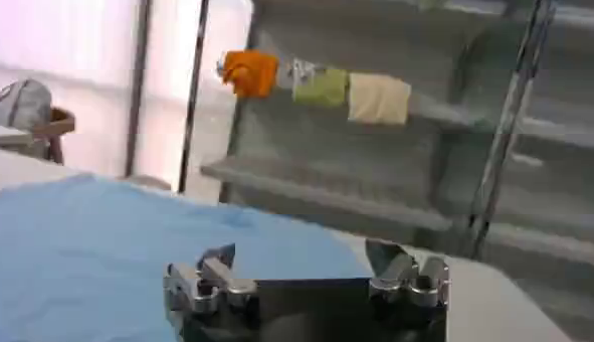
<question>closest to cam between the point at (239, 125) and the shirt at (81, 250)?</question>
<answer>shirt at (81, 250)</answer>
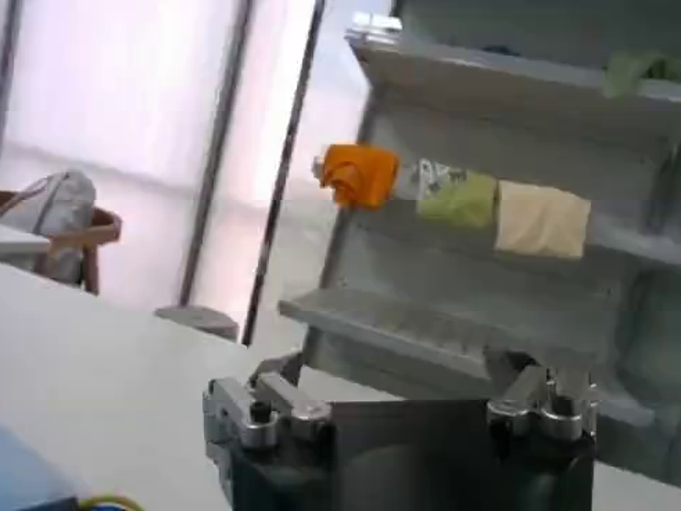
<question>closest to cam between the point at (146, 164) and the point at (57, 275)?</question>
<answer>point at (57, 275)</answer>
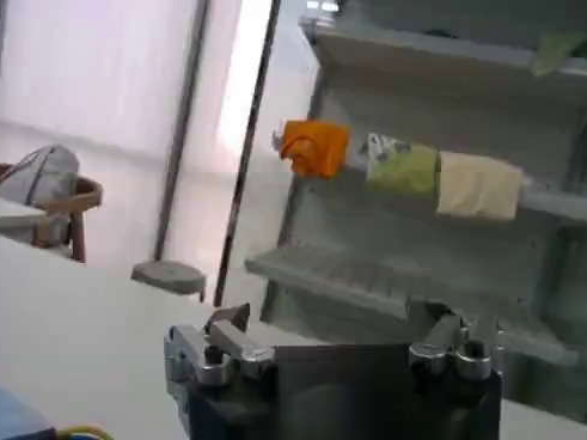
<question>closest to cam between the point at (439, 37) and the point at (508, 156)?</question>
<answer>point at (439, 37)</answer>
